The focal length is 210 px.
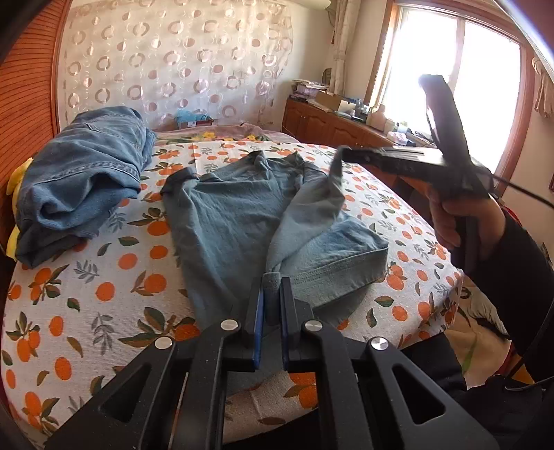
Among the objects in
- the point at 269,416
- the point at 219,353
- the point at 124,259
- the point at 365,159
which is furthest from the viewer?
the point at 365,159

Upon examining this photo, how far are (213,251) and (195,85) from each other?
2079mm

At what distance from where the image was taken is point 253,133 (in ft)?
4.428

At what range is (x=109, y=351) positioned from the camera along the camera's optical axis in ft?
0.362

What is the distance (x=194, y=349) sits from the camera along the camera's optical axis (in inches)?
2.66

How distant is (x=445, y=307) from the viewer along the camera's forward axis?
0.870ft

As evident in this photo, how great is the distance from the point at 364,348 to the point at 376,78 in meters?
2.270

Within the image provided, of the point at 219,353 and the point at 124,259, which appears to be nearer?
the point at 219,353

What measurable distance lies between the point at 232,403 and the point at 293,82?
2.547 metres

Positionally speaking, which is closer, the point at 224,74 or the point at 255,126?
the point at 255,126

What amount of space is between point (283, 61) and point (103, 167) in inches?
92.11

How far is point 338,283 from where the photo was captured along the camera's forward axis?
169 millimetres

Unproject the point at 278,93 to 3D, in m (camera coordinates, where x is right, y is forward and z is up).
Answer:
(0.076, 1.962, 1.497)

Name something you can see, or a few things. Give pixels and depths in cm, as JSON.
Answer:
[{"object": "orange-print bed", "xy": [104, 294], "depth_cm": 14.3}, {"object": "wooden cabinet", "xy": [329, 128], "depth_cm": 168.0}]

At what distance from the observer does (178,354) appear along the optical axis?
63 millimetres

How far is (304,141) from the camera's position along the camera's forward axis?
199.0 cm

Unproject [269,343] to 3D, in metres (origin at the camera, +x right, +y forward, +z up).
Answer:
(-0.001, 0.138, -0.079)

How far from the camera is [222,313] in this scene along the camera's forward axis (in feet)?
0.500
